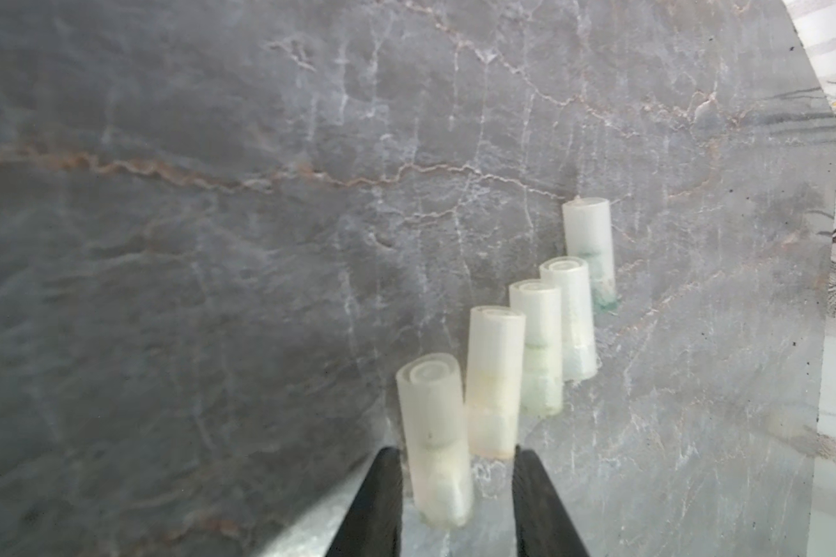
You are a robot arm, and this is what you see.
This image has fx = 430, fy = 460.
Q1. From the hand camera, give the white bottle at [427, 379]'s vertical offset from the gripper centerline. Roughly is fine.
A1. Up 1 cm.

